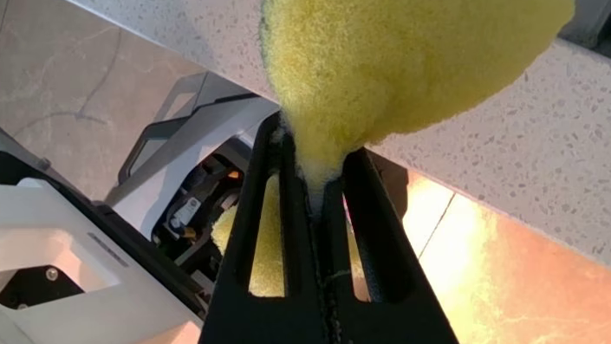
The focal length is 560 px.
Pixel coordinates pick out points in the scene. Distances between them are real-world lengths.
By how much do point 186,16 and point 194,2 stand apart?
1.1cm

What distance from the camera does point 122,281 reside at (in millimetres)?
380

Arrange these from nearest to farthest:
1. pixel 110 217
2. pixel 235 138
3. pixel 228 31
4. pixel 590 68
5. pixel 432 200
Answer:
pixel 590 68
pixel 228 31
pixel 110 217
pixel 235 138
pixel 432 200

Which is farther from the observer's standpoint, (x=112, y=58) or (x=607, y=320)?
(x=112, y=58)

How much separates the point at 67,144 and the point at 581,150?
1.374m

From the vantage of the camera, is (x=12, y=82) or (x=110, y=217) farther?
(x=12, y=82)

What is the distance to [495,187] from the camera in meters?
0.333

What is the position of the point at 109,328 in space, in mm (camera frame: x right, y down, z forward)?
(-110, 87, 304)

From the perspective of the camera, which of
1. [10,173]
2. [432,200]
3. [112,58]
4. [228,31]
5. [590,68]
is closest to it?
[590,68]

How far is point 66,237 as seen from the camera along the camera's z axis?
1.293 ft

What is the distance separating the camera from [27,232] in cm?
34.8

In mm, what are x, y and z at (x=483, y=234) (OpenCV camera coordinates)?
(362, 127, 1198)

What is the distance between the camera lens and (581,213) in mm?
324

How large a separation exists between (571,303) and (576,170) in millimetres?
962

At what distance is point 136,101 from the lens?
136.6 cm

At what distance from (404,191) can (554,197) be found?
2.974 feet

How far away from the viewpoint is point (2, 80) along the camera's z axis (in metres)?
1.469

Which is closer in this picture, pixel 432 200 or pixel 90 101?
pixel 432 200

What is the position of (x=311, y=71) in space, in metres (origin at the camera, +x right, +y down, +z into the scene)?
(0.001, -0.021, 0.114)

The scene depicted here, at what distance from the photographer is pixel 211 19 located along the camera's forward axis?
359 mm

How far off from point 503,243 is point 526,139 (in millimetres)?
923

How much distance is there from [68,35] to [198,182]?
2.056 ft

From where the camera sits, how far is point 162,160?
108.8 centimetres
